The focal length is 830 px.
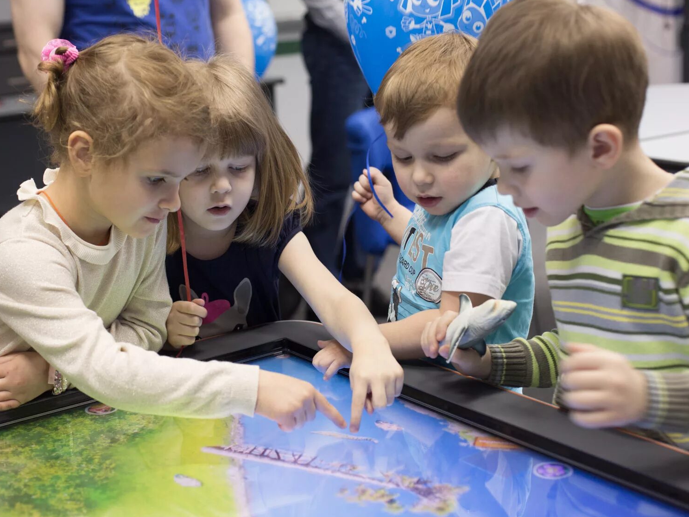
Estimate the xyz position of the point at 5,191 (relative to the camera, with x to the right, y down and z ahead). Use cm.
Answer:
(-140, -28, 340)

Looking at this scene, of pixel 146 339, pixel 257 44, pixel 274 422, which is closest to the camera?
pixel 274 422

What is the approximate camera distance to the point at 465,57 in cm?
112

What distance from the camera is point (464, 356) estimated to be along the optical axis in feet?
3.13

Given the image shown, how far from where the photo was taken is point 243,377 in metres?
0.86

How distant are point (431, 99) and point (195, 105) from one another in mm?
303

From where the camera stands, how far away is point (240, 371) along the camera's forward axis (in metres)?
0.86

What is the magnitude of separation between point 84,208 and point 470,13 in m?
0.79

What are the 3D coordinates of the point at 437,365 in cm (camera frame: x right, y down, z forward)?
(11, 13, 101)

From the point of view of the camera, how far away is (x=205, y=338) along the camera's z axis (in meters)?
1.15

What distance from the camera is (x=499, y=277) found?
1058 millimetres

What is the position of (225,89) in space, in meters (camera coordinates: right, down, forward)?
(-0.17, -0.24, 1.17)

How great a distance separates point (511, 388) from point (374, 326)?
7.5 inches

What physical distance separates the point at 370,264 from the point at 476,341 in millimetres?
1607

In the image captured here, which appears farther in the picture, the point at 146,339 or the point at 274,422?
the point at 146,339

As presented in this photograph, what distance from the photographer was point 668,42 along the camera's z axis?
18.0 feet

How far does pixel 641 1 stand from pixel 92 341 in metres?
5.20

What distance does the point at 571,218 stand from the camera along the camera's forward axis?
0.90 meters

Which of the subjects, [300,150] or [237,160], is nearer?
[237,160]

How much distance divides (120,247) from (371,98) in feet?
4.45

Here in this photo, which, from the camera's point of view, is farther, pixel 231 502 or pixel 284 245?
pixel 284 245

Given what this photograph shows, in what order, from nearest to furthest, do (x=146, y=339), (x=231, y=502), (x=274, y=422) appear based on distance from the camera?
(x=231, y=502), (x=274, y=422), (x=146, y=339)

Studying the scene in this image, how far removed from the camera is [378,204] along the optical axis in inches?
56.6
